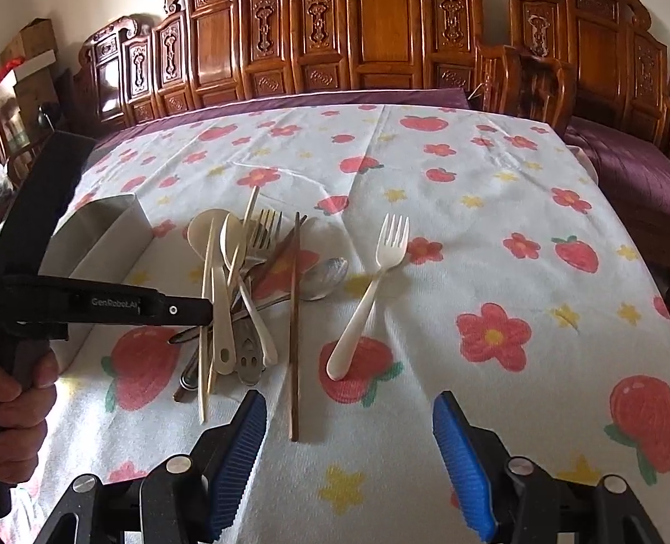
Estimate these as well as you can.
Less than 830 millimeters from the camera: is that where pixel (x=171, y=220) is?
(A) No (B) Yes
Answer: B
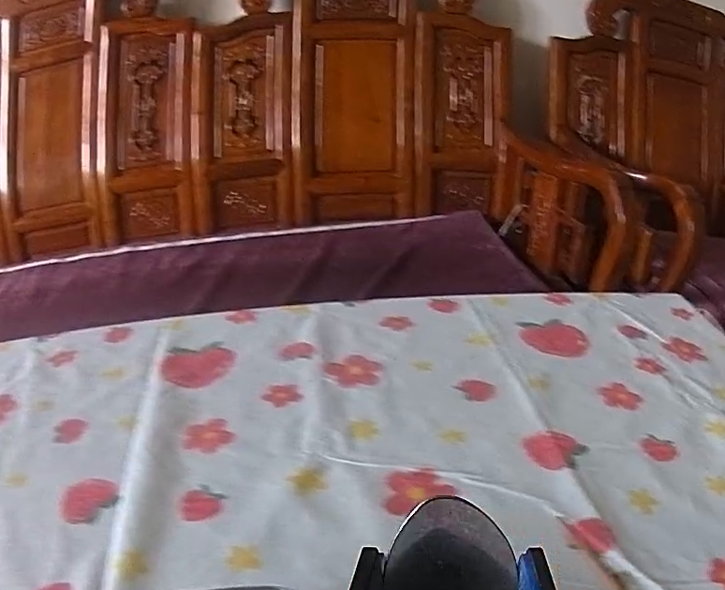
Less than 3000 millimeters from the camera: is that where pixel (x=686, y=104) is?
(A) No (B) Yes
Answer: B
